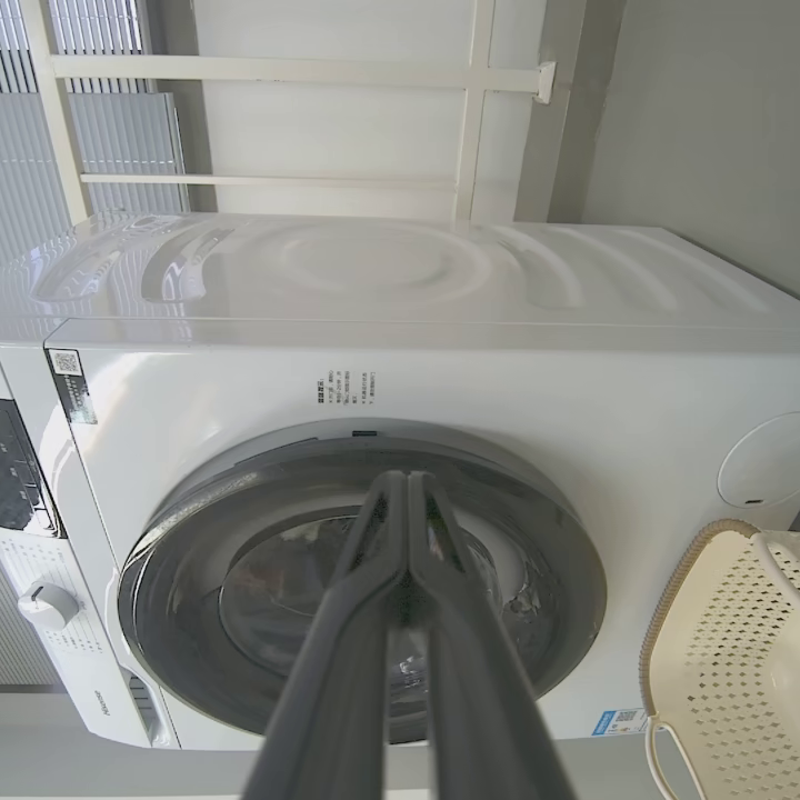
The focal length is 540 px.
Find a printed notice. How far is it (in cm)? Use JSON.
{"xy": [349, 385], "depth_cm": 41.1}
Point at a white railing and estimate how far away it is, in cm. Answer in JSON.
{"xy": [477, 76], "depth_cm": 97.1}
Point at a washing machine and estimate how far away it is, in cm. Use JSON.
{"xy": [181, 376], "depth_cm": 40.0}
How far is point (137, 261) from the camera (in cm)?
53.4
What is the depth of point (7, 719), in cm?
168.2
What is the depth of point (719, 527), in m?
0.485
